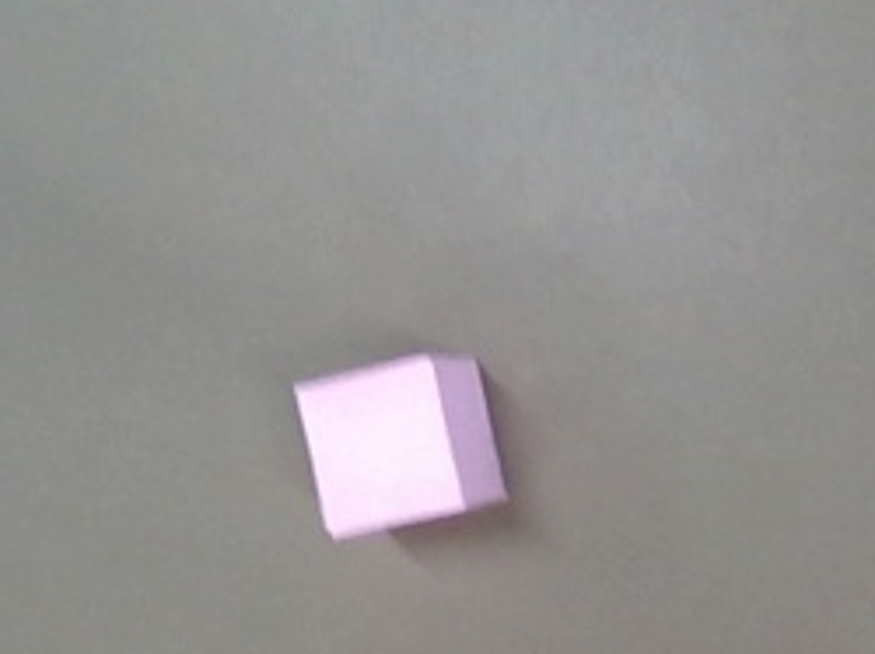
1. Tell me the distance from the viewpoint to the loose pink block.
54.3 centimetres
